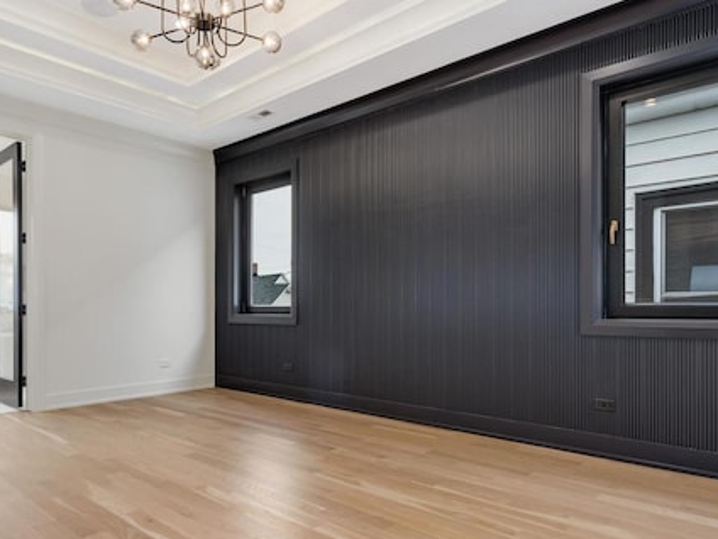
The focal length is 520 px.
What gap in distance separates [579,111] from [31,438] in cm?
442

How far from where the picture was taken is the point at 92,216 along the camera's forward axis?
4.96 meters

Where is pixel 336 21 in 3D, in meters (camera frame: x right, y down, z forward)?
(-0.19, -1.77, 3.89)

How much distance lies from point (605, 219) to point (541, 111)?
2.88 feet

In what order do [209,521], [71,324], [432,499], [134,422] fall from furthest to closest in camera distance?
1. [71,324]
2. [134,422]
3. [432,499]
4. [209,521]

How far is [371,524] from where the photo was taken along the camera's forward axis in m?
2.17

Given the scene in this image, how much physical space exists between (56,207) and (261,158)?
85.0 inches

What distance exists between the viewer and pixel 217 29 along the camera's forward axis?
10.5ft

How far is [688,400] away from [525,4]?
2.53 m

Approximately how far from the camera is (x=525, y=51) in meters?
3.84

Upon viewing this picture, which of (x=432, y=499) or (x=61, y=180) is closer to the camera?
(x=432, y=499)

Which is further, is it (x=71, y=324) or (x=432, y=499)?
(x=71, y=324)

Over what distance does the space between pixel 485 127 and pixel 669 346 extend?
1.96 metres

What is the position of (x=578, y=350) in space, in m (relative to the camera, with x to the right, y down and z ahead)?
(1.43, 0.55, 3.56)

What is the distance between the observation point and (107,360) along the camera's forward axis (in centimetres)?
496

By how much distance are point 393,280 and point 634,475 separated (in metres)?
2.22

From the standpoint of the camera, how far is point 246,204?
601 cm

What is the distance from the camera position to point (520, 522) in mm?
2264

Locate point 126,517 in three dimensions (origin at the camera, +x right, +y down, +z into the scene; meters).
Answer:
(-1.03, 1.10, 2.11)

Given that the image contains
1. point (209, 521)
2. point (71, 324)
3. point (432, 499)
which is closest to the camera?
point (209, 521)

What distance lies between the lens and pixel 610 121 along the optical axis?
364 centimetres

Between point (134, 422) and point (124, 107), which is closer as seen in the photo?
point (134, 422)

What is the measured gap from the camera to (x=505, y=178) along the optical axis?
156 inches
